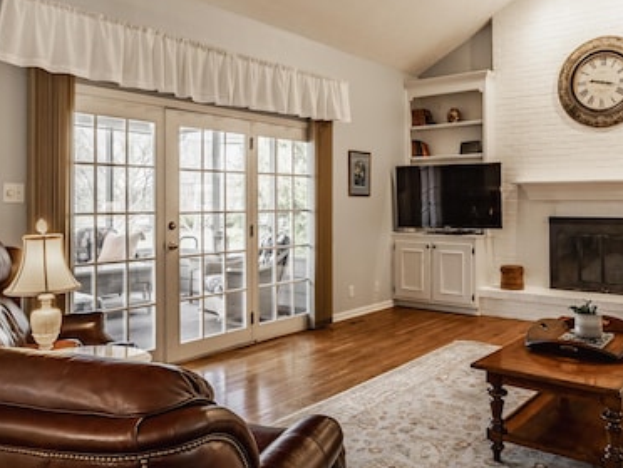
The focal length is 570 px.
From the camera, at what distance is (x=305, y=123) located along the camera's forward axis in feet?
18.7

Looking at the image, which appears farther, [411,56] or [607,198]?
[411,56]

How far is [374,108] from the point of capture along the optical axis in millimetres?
6430

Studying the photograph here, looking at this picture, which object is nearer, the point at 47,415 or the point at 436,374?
the point at 47,415

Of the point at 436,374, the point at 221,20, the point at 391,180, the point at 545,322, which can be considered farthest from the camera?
the point at 391,180

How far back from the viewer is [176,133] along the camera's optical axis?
4575mm

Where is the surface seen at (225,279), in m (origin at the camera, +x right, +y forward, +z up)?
(-0.72, 4.99, -0.39)

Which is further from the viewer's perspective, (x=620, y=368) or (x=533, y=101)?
(x=533, y=101)

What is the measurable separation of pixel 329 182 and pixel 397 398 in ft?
8.97

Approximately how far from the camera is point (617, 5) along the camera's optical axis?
5454 mm

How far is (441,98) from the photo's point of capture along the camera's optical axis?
6.91m

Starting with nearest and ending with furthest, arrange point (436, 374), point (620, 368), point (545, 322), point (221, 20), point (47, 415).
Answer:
1. point (47, 415)
2. point (620, 368)
3. point (545, 322)
4. point (436, 374)
5. point (221, 20)

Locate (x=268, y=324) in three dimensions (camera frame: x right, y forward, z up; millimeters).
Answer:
(-375, 5365, -841)

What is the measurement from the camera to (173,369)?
41.5 inches

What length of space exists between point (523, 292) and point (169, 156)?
3.82 meters

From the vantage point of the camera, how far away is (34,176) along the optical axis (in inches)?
146

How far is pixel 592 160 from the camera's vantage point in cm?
563

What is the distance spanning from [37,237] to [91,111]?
1606 millimetres

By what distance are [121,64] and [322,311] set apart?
2913 mm

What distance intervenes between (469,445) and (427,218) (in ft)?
12.6

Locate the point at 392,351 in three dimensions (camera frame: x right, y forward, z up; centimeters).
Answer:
(70, 477, -100)

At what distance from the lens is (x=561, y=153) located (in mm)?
5836

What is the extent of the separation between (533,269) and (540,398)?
10.8 ft
